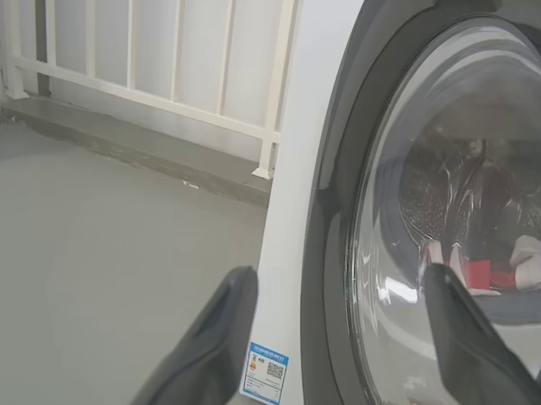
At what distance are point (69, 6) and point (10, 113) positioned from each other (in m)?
0.480

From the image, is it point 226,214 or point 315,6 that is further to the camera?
point 226,214

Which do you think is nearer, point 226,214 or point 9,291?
point 9,291

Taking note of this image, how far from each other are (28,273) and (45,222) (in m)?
0.271

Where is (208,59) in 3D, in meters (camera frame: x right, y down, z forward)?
(-0.200, -0.472, 1.494)

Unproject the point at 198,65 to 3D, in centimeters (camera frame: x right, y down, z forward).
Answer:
(-23.6, -45.6, 151.4)

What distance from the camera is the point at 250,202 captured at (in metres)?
1.556

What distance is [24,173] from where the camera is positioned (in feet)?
5.112

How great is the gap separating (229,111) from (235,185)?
25.9 cm

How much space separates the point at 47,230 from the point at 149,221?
26.4cm

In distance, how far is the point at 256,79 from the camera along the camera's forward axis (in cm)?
146.4

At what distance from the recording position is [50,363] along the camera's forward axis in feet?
2.572

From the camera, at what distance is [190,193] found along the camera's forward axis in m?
1.563

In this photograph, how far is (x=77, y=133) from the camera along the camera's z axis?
169.0cm

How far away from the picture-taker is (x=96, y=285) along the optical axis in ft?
3.362

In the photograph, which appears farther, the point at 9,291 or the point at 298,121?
the point at 9,291

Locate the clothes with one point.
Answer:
(520, 265)

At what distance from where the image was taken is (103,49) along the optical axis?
1608 millimetres
